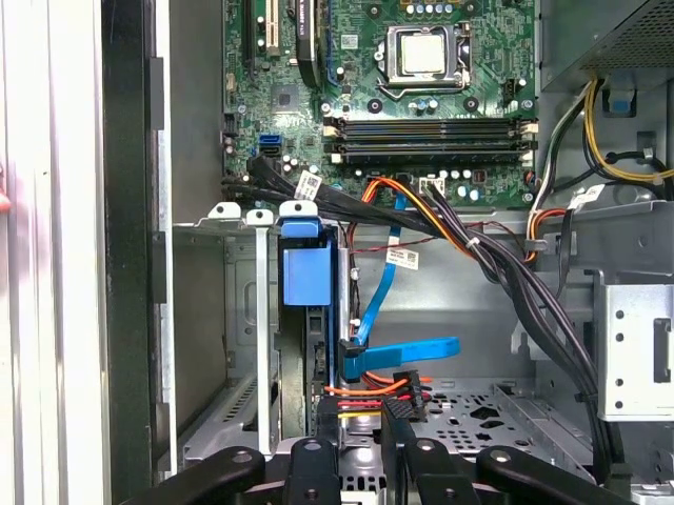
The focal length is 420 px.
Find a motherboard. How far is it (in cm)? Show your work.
Location: (413, 92)
Opposite edges: (224, 104), (535, 104)
Size in pixels = 535 - 224 = 311 px
True size ≈ 24.5 cm
Depth = focal length * true size / size in pixels = 420 * 24.5 / 311 = 33.1 cm
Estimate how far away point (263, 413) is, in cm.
19.8
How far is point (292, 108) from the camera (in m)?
0.332
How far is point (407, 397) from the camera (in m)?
0.203
